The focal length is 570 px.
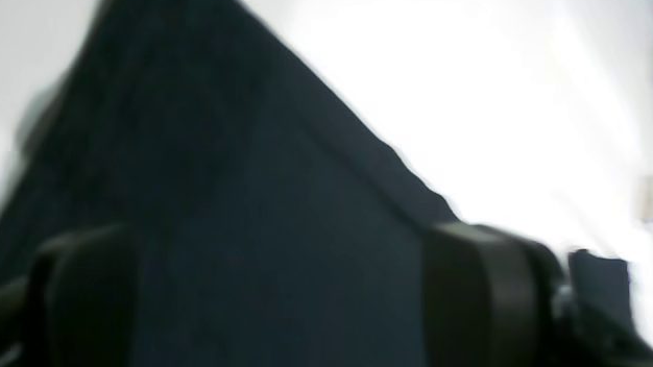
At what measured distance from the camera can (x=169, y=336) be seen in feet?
0.669

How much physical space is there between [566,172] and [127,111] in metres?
0.446

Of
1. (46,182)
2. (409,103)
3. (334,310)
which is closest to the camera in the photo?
(46,182)

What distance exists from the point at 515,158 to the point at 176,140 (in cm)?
32.7

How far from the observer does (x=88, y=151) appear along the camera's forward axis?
8.13 inches

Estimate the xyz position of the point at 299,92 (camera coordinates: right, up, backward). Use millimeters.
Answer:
(-14, 46, -302)

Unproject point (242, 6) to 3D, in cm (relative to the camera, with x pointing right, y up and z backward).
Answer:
(-4.2, 8.6, -29.5)

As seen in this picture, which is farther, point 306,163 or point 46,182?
point 306,163

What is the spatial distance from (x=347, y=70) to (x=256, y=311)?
16.8cm

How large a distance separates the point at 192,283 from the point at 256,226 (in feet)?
0.145

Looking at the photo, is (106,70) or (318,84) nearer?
(106,70)

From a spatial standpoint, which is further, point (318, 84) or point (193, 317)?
point (318, 84)

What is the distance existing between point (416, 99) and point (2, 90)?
0.855 ft

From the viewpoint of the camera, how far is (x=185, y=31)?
261mm

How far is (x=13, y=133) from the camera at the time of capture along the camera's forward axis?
0.196 meters

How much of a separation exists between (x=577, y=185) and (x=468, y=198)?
0.211 meters

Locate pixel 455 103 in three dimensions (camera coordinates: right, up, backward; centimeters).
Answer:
(9.2, 5.6, -43.2)

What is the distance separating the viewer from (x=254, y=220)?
0.828ft

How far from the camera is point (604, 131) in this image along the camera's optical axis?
0.670m

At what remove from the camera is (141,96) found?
0.761 feet

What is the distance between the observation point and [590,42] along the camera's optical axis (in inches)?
29.13

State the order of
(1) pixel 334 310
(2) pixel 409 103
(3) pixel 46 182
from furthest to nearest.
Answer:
(2) pixel 409 103, (1) pixel 334 310, (3) pixel 46 182

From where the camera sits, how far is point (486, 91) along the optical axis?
1.580 ft
